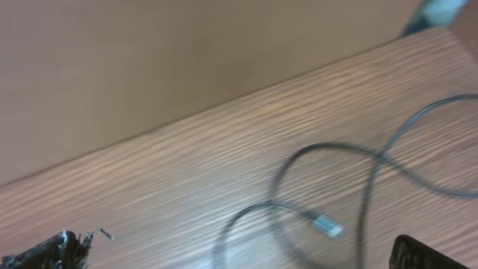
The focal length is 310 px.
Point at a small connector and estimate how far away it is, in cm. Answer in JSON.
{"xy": [323, 223], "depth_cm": 34.5}
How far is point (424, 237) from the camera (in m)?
0.335
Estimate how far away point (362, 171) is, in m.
0.369
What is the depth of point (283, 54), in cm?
37.5
